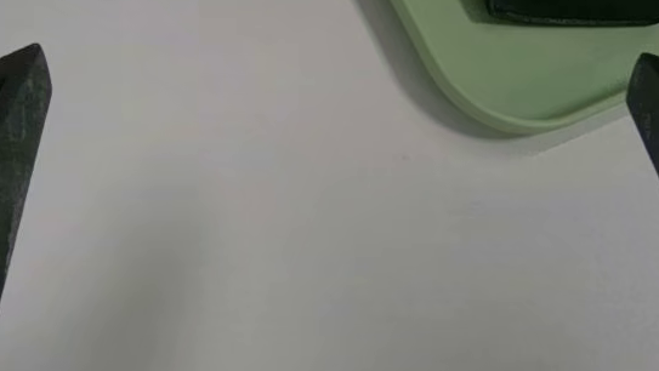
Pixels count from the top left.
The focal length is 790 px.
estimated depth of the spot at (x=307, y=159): 243 millimetres
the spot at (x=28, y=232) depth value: 219 millimetres
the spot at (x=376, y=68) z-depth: 258 millimetres
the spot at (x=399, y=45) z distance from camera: 262 millimetres
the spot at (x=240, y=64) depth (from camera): 247 millimetres
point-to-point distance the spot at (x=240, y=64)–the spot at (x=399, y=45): 55 millimetres
